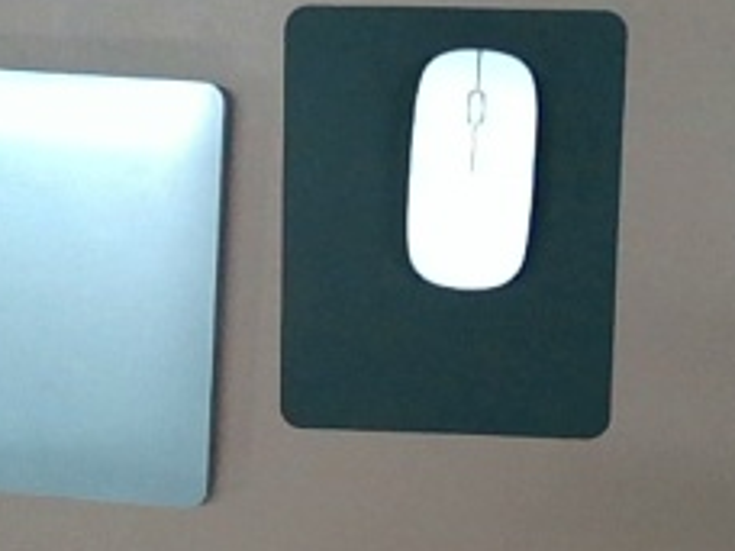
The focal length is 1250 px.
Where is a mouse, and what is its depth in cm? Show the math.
Location: (475, 172)
Edge pixels: (472, 49), (472, 291)
Size in pixels = 291 - 49 = 242 px
Actual size ~ 11.6 cm
Distance from the camera = focal length * actual size / size in pixels = 1250 * 11.6 / 242 = 59.9 cm
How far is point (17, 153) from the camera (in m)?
0.616
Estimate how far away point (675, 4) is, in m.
0.595
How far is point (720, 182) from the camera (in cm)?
60.5
